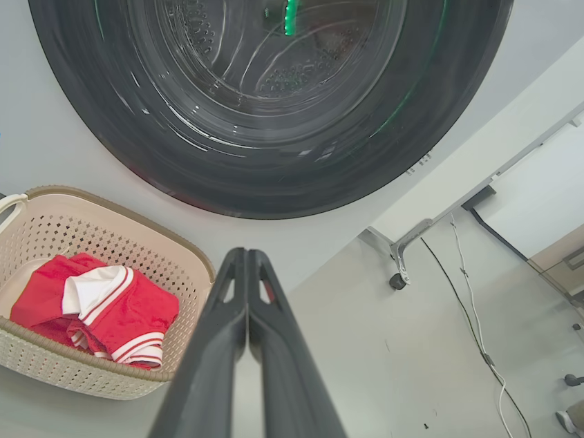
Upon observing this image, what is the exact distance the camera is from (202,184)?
0.440 metres

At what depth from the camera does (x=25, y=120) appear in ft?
1.320

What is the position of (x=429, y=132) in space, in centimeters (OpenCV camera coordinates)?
(15.3, -9.6, 39.8)

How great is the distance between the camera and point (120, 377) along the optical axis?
0.345 metres

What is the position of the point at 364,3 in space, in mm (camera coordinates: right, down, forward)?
(78, -232, 372)

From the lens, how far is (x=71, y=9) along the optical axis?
330 millimetres

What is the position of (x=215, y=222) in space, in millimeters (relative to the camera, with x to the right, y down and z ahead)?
(-119, 6, 521)

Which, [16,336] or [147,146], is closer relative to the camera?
[16,336]

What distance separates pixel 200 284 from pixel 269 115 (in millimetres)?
262

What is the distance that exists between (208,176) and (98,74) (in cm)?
17.3

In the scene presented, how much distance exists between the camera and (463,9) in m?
0.334

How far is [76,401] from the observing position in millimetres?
386

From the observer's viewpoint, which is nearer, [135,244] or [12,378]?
[12,378]

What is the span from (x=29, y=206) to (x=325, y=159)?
37.4 centimetres

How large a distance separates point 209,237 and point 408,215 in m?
0.867

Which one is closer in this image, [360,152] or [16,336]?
[16,336]

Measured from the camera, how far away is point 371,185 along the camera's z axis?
16.87 inches

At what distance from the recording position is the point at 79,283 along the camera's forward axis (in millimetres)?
363

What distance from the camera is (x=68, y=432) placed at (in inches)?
14.23

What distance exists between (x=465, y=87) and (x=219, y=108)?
280 millimetres

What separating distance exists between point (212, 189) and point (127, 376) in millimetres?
244
